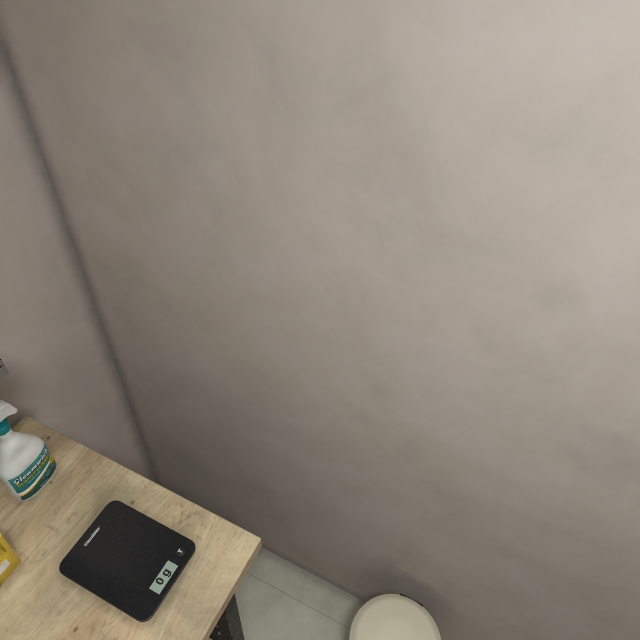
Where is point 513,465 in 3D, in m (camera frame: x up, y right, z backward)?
(-0.281, 0.374, -1.134)

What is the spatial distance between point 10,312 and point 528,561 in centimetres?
126.9

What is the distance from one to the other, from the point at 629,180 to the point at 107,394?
143.8cm

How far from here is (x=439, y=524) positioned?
141.4 centimetres

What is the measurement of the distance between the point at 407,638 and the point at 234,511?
0.706 metres

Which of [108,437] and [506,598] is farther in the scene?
[108,437]

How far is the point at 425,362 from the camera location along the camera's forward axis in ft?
3.461

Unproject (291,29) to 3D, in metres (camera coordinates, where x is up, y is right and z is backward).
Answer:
(0.373, -0.037, -0.754)

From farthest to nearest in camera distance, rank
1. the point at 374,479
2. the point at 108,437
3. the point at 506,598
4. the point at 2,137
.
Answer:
the point at 108,437
the point at 506,598
the point at 374,479
the point at 2,137

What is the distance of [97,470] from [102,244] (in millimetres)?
500

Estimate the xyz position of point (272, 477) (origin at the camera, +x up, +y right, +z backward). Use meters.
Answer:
(-0.449, -0.135, -1.673)

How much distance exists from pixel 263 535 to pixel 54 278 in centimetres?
115.5

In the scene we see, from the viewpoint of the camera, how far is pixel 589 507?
1.112 metres

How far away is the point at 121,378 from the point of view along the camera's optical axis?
1.701 m

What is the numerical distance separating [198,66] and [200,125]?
96mm

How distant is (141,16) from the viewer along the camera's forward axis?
846 millimetres

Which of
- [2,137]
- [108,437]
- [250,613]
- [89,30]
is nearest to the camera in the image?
[89,30]

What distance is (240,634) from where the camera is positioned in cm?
161.5

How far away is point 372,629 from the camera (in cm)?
157.7

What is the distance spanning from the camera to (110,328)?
1.527 meters

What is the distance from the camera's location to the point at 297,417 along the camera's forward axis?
1.389 m

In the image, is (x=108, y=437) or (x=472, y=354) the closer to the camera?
(x=472, y=354)

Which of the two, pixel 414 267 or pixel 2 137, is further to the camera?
pixel 2 137
